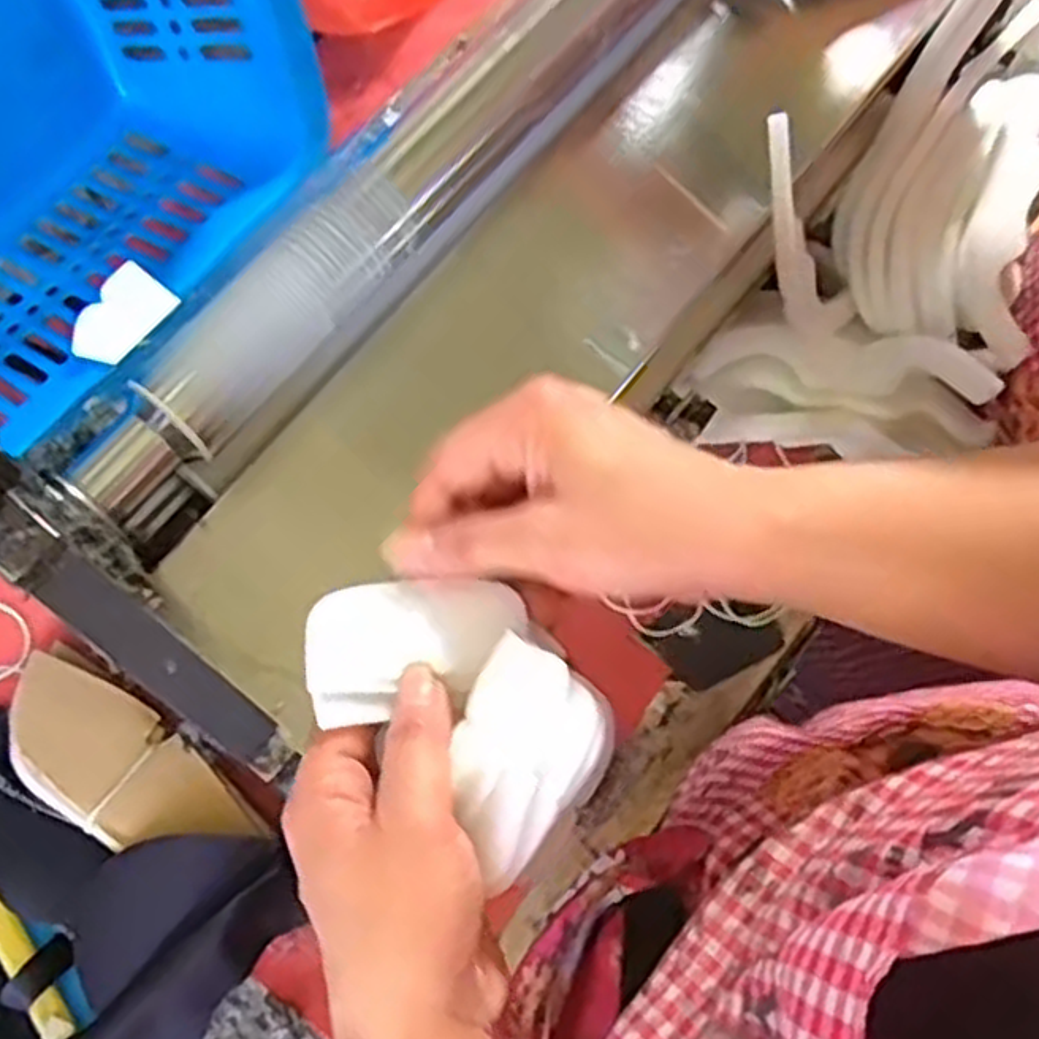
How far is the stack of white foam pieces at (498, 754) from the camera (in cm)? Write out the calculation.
Opposite edges: (321, 598), (555, 831)
Real span ≈ 11.1 cm
Apparent span = sqrt((555 - 321)^2 + (831 - 598)^2) = 330 px
Focal length ≈ 1030 px
Depth = focal length * real span / apparent span = 1030 * 11.1 / 330 = 34.6 cm
